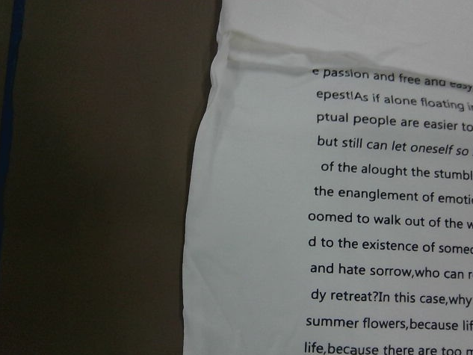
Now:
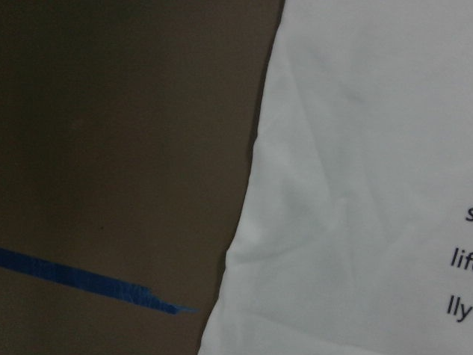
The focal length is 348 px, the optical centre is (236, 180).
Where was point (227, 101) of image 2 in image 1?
[168, 294]
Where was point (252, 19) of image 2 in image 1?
[173, 245]
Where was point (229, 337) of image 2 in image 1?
out of view
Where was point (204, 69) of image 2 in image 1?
[151, 279]
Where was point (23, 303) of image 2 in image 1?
out of view
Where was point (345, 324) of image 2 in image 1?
out of view
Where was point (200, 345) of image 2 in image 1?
out of view
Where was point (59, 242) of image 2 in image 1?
out of view
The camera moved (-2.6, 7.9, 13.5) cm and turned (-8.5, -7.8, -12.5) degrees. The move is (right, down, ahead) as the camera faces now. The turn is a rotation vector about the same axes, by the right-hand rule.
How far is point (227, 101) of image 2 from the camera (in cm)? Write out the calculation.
Same point in image 1: (168, 294)
Lens distortion: small
Corrected for the turn = (168, 294) rotated by (8.5, 7.8, 12.5) degrees = (201, 226)
Shift in y = 226 - 101 = 125 px
Pixels from centre = 226 - 180 = 46 px
Depth = (focal length × move down - pixels from centre × move ahead) / shift = (348 × 7.9 - 46 × 13.5) / 125 = (2749.2 - 621) / 125 = 2128.2 / 125 = 17.0 cm
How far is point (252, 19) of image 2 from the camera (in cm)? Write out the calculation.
Same point in image 1: (173, 245)
Lens distortion: small
Corrected for the turn = (173, 245) rotated by (8.5, 7.8, 12.5) degrees = (215, 183)
Shift in y = 183 - 19 = 164 px
Pixels from centre = 183 - 180 = 3 px
Depth = (focal length × move down - pixels from centre × move ahead) / shift = (348 × 7.9 - 3 × 13.5) / 164 = (2749.2 - 40.5) / 164 = 2708.7 / 164 = 16.5 cm
